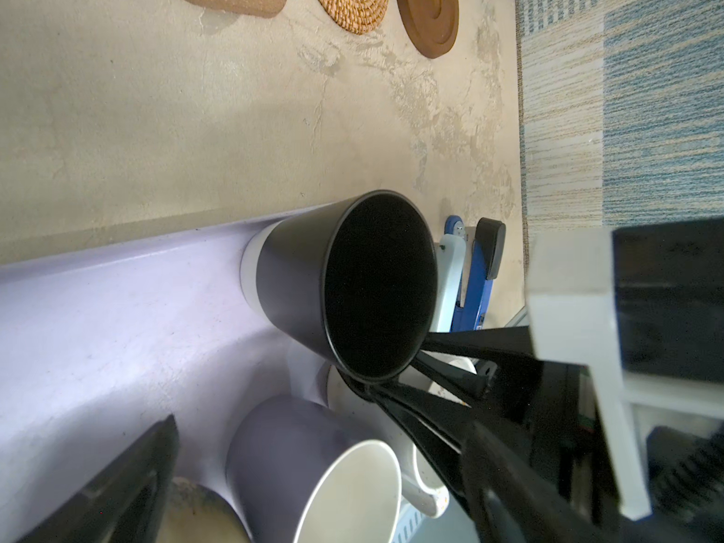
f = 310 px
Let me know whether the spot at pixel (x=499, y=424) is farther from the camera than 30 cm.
Nope
